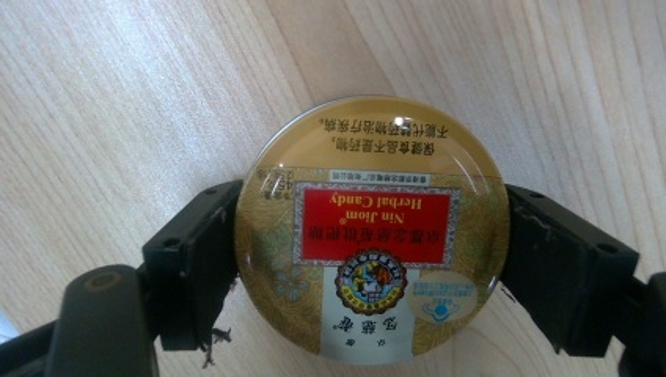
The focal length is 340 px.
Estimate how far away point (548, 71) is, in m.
0.104
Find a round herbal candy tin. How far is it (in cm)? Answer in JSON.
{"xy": [373, 208], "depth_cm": 7.8}
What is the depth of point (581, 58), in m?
0.104
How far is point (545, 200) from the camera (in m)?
0.083
